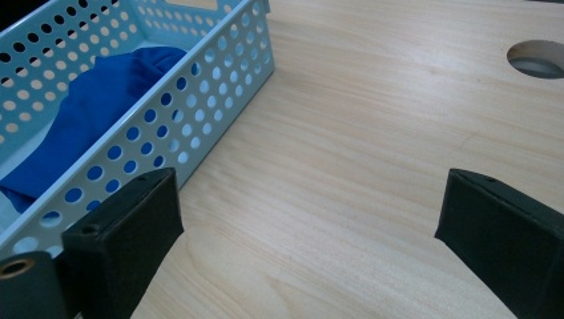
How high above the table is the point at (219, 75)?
about 5.0 centimetres
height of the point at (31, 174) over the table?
about 2.5 centimetres
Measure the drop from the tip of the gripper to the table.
about 8.8 centimetres
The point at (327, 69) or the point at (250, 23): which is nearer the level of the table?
the point at (327, 69)
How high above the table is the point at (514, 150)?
about 0.0 centimetres
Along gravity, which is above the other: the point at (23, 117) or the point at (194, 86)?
the point at (194, 86)
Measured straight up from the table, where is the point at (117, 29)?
about 3.0 centimetres
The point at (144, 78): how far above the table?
about 4.0 centimetres
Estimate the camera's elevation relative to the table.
about 18.6 centimetres
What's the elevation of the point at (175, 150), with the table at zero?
about 3.4 centimetres
